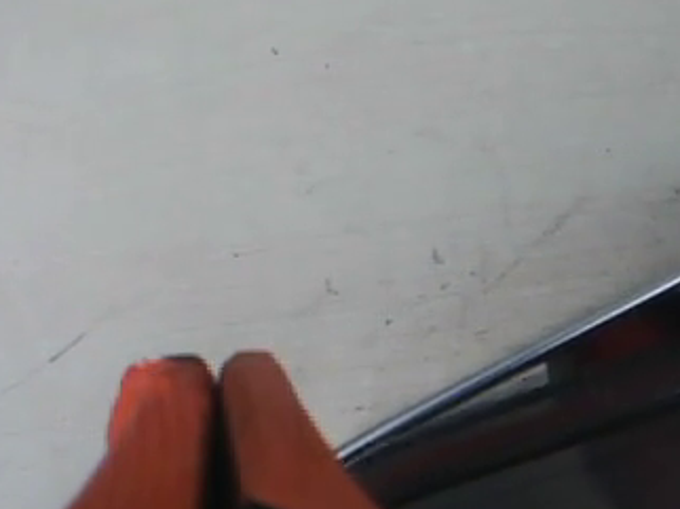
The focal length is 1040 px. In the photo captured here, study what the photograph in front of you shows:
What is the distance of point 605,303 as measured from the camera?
27.2 cm

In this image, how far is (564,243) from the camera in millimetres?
271

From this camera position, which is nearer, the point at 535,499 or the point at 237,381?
the point at 237,381

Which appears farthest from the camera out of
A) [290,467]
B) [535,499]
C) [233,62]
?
[233,62]

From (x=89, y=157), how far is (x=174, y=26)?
4.1 cm

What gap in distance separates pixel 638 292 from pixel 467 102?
63 millimetres

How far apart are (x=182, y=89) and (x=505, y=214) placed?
3.49 inches

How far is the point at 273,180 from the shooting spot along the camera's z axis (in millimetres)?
270

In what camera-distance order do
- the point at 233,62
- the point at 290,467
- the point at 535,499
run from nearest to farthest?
the point at 290,467, the point at 535,499, the point at 233,62

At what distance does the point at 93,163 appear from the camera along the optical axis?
0.269 meters

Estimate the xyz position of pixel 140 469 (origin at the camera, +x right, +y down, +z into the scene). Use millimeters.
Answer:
(-17, 18, 90)

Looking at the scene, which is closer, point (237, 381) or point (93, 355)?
point (237, 381)

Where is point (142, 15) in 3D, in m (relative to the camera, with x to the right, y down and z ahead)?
(-0.052, -0.063, 0.267)

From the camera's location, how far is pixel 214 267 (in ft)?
0.889

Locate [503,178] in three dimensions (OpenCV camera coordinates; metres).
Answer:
(0.041, -0.020, 0.271)

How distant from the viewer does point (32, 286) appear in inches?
10.66

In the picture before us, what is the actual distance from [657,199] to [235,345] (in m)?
0.111

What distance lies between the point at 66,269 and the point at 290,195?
0.206 ft

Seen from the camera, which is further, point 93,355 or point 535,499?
point 93,355

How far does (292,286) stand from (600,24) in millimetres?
102

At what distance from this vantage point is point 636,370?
22.4 centimetres

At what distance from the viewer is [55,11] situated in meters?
0.267

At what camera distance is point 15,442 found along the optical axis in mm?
273
